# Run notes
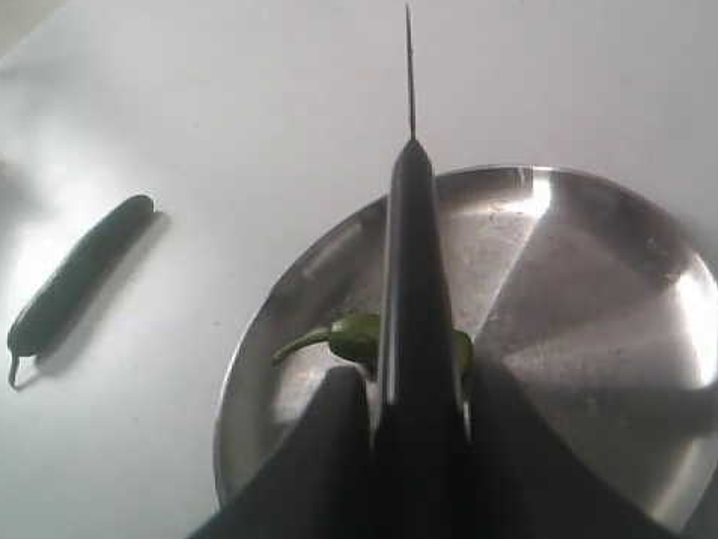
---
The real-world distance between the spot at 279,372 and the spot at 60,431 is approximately 15.1 cm.
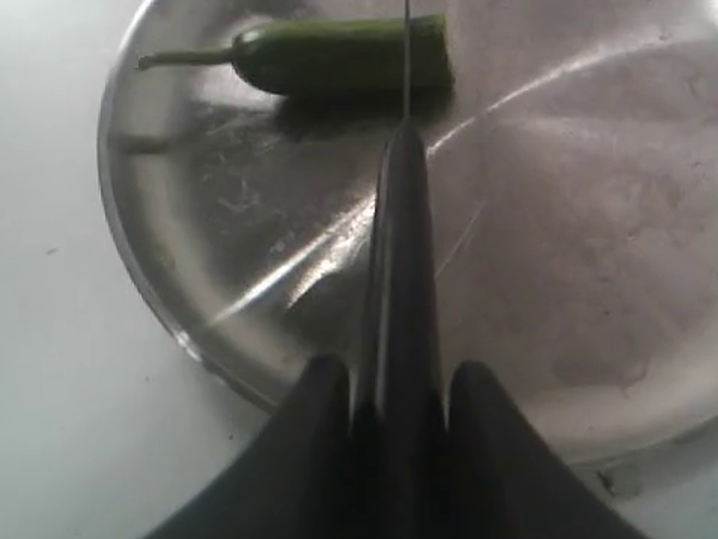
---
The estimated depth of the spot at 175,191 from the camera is 26.2 cm.
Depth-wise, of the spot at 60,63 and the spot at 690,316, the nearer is the spot at 690,316.
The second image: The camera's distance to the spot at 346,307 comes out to 24.2 cm.
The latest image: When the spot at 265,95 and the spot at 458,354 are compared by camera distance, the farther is the spot at 265,95.
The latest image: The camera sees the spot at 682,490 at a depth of 20.7 cm.
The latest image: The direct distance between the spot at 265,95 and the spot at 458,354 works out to 12.6 cm.
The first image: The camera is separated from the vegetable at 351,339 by 40.7 cm.
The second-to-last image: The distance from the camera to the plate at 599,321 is 36.4 cm.
